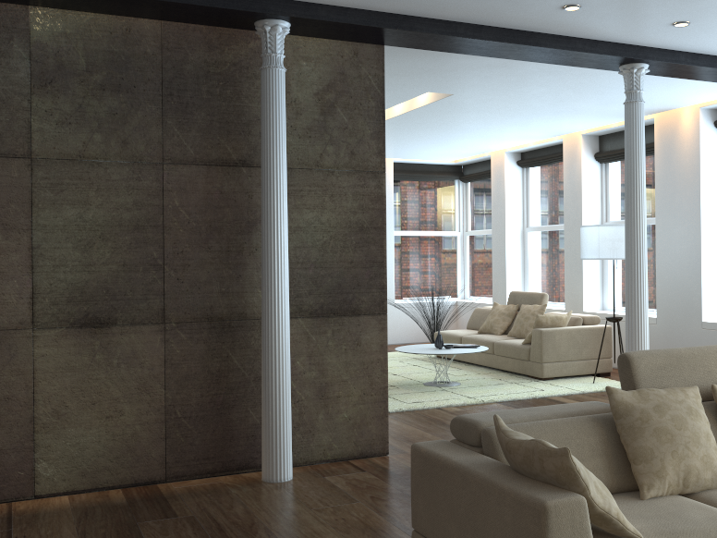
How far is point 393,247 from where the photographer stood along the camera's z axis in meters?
13.3

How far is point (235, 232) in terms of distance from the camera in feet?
17.7

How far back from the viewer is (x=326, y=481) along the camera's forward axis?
17.0 ft

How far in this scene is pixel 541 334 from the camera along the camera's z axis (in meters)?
9.03

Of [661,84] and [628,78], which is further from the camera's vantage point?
[661,84]

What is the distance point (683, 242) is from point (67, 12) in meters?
6.80

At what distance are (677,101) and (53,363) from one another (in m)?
6.55

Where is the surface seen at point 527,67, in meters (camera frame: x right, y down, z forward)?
(1.43, -1.70, 6.86)

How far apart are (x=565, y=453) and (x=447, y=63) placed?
4.59 meters

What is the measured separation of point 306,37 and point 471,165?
8.53m

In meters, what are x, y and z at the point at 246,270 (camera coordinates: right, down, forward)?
(-0.73, 0.01, 5.41)

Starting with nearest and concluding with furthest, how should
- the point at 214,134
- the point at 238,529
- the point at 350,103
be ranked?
1. the point at 238,529
2. the point at 214,134
3. the point at 350,103

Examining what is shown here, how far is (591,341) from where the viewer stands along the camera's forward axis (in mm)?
9282

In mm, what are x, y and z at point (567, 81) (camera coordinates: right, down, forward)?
(1918, -1715, 7402)

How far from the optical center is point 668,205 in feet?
30.1

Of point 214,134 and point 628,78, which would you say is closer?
point 214,134

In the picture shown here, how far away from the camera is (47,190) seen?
495cm

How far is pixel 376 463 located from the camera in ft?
18.4

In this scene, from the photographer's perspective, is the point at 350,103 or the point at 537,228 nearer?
the point at 350,103

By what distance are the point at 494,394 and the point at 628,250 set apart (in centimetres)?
244

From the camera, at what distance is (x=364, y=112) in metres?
5.72

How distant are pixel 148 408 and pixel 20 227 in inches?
52.1

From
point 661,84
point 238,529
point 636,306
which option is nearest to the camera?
point 238,529
